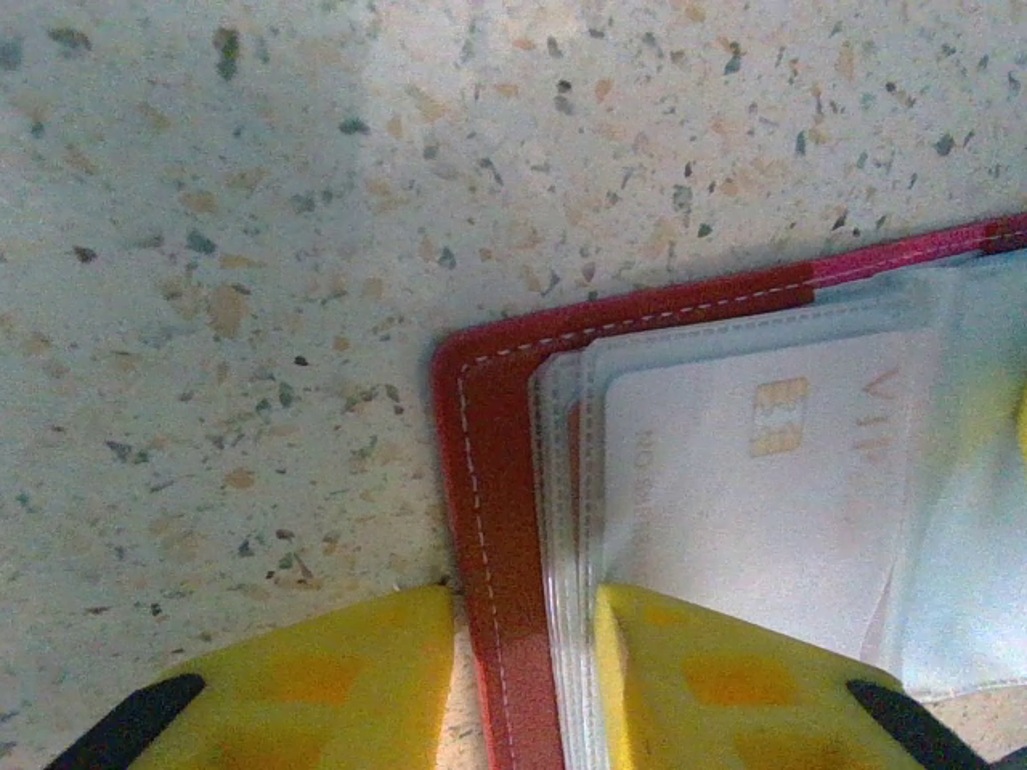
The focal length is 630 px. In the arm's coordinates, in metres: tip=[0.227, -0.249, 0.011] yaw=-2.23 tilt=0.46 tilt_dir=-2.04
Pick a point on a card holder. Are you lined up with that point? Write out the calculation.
Card holder: pixel (499, 403)
Spot straight below the gripper: (519, 609)
Error right in the picture ≈ -0.002 m
Error up in the picture ≈ 0.034 m
Picture right, in the arm's axes = (cos(yaw), sin(yaw)) = (cos(-2.23), sin(-2.23)) = (-0.612, -0.790)
Picture up, in the arm's axes = (-sin(yaw), cos(yaw)) = (0.790, -0.612)
Move = error right × picture right + error up × picture up = -0.002 × (-0.612, -0.790) + 0.034 × (0.790, -0.612) = (0.028, -0.019) m
New position = tip + move = (0.227, -0.249) + (0.028, -0.019) = (0.255, -0.268) m
Distance to move = √(0.028² + (-0.019)²) = 0.034 m
Lined up (within 0.02 m)? 0.034 ≥ 0.02, so no
